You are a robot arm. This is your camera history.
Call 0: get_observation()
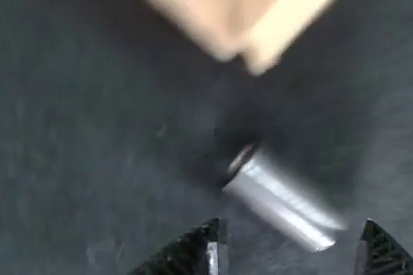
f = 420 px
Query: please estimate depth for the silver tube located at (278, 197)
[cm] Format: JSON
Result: {"value_cm": 12.9}
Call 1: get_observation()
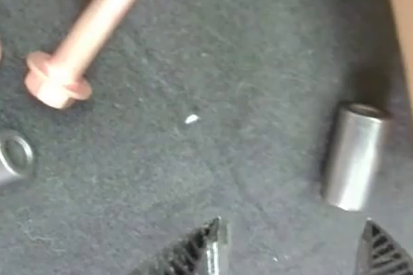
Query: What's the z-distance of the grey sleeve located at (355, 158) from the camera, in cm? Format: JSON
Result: {"value_cm": 16.1}
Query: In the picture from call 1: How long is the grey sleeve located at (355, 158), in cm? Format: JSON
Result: {"value_cm": 4.1}
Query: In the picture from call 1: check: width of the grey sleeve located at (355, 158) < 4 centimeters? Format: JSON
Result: {"value": true}
